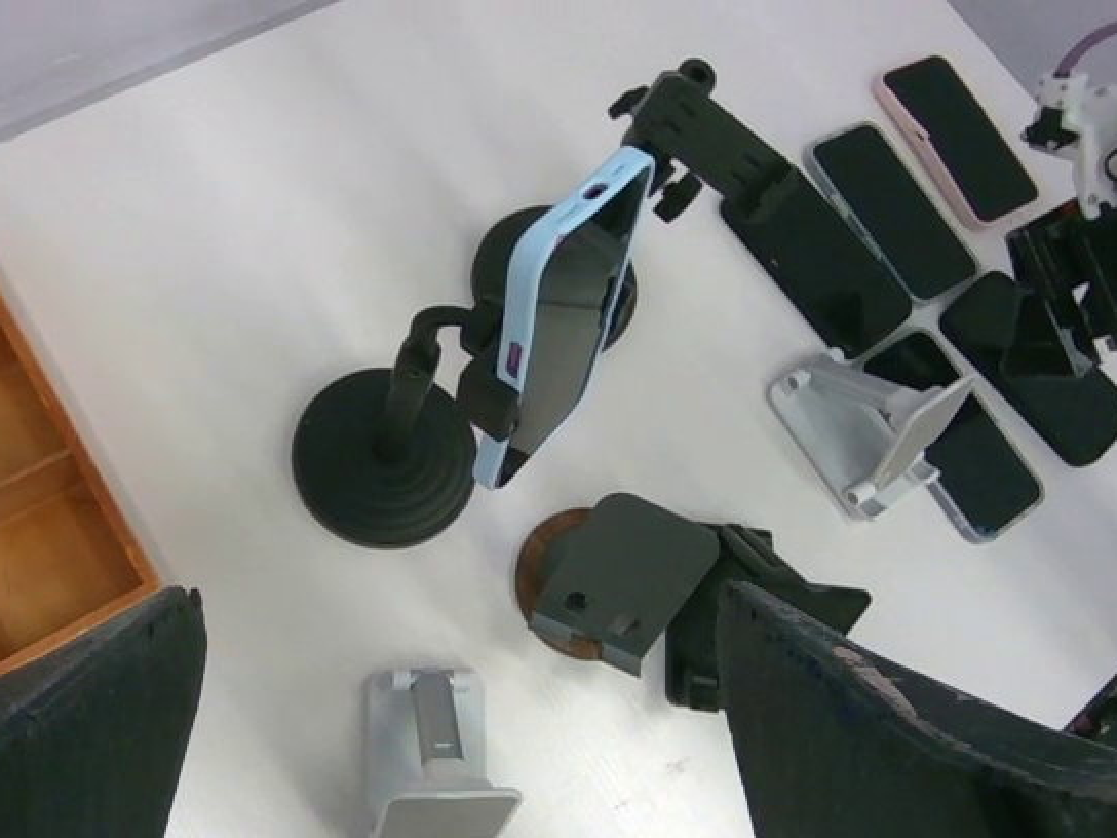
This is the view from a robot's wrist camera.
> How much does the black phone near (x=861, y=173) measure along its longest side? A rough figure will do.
About 15 cm.
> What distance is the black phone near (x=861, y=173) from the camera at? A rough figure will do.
About 67 cm.
